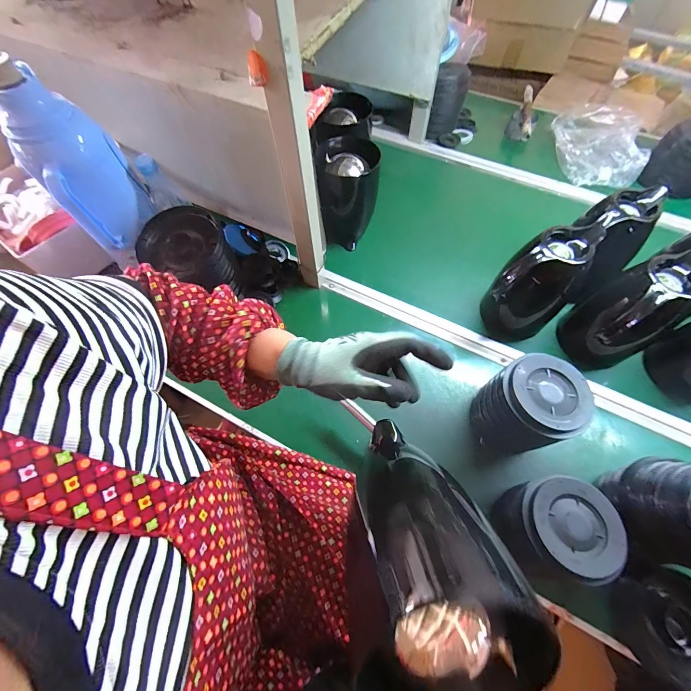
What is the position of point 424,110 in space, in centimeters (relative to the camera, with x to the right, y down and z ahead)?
(21.3, -63.2, 86.0)

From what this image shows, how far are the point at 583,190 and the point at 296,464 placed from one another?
96.3 centimetres

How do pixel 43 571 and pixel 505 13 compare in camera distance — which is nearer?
pixel 43 571

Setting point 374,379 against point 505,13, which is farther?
point 505,13

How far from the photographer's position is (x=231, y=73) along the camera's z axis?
0.477 meters

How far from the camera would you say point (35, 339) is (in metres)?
0.185

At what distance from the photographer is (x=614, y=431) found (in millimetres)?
557

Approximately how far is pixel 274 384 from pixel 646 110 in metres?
1.800

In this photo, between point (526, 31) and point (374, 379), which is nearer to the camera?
point (374, 379)

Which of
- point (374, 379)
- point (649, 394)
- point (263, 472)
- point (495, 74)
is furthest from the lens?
point (495, 74)

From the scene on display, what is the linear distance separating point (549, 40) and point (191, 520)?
1867 millimetres

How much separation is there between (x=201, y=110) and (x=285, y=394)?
507 mm

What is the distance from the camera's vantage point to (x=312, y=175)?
493 millimetres

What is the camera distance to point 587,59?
1.303 m

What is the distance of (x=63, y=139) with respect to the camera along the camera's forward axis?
1.568 feet

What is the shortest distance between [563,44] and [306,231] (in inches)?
57.75

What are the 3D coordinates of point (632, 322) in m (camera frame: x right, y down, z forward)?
(0.420, -0.034, 0.468)

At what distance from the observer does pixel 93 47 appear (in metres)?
0.531

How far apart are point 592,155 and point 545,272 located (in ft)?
1.966

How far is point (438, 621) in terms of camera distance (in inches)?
8.79

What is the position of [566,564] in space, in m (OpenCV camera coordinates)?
(0.264, 0.262, 0.381)

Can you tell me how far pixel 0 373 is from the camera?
17.3 centimetres

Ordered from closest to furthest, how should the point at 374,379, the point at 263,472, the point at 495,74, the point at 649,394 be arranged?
the point at 374,379 < the point at 263,472 < the point at 649,394 < the point at 495,74
